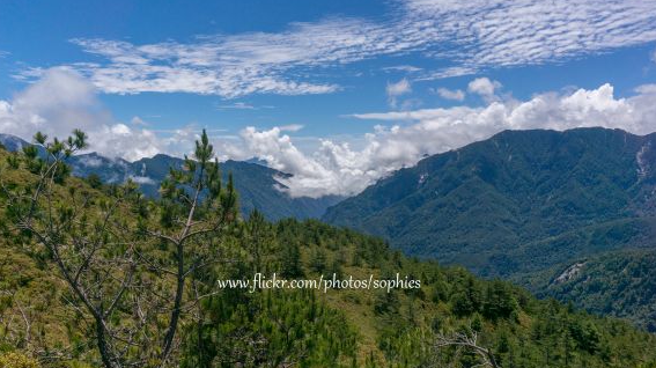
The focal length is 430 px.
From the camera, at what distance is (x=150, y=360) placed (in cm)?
1165

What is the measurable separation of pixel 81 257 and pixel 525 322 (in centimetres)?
8409

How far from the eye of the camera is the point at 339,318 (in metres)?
16.0

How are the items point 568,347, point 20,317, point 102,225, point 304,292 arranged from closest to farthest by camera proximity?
point 102,225
point 304,292
point 20,317
point 568,347

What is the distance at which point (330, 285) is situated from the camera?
68.3 meters

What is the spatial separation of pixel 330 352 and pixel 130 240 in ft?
23.2

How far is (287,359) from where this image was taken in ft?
40.4

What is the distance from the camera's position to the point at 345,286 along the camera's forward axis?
73960mm

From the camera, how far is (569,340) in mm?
71058

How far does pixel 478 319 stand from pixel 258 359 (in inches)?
2512

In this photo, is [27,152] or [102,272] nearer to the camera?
[27,152]

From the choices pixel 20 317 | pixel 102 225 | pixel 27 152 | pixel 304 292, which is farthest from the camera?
pixel 20 317

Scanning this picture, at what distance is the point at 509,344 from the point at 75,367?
5953 centimetres

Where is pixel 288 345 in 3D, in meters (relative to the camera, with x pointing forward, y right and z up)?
(12.47, -1.15, -4.71)

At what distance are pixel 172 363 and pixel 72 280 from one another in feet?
11.9

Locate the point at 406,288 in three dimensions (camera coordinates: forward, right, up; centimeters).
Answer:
(8012, 1467, -1958)

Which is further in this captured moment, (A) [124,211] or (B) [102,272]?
(A) [124,211]

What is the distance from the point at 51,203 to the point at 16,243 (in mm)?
1241

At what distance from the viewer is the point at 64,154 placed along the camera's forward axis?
35.8ft

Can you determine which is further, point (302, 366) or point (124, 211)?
point (124, 211)

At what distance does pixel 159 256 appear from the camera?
15.3 m

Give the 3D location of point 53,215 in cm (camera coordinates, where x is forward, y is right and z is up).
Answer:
(1153, -746, -87)

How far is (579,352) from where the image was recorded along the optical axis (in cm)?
7053
